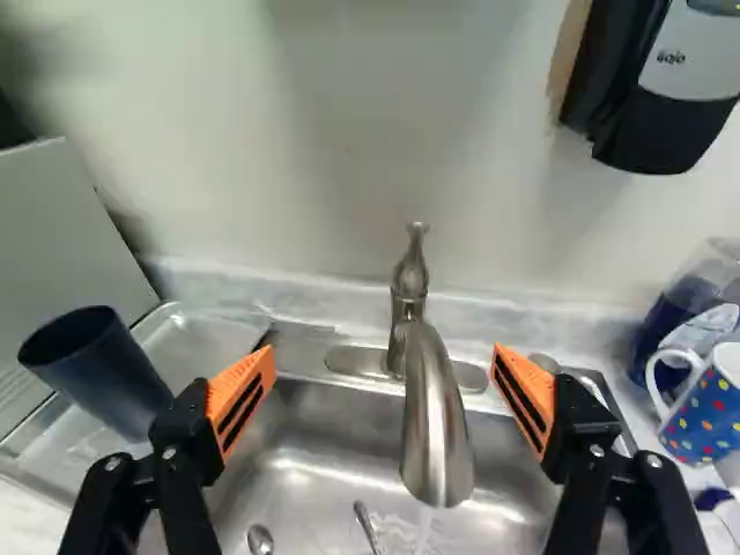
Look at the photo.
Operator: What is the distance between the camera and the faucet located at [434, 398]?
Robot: Around 19.1 centimeters
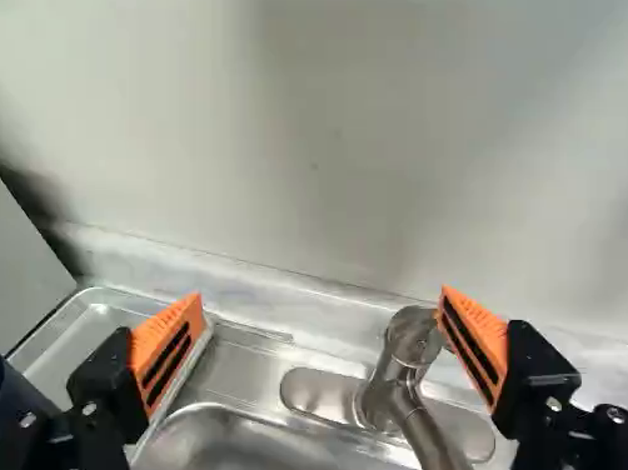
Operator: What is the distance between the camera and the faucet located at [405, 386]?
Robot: Around 27.2 centimeters
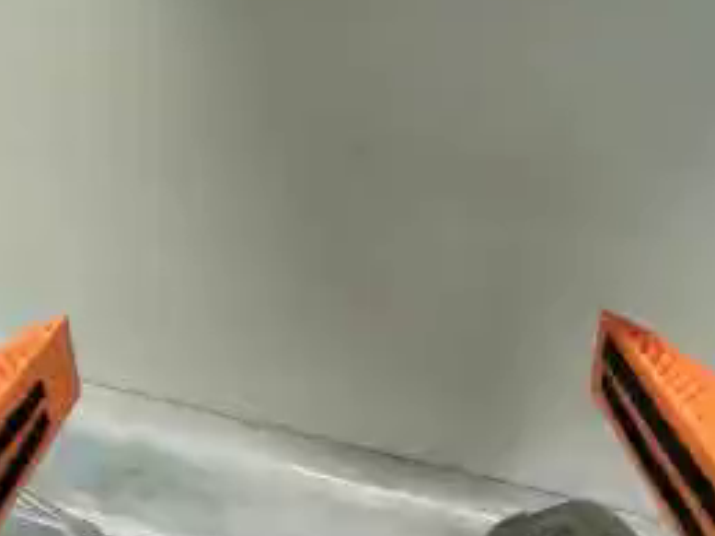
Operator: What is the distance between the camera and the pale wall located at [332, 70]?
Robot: Around 28.1 centimeters
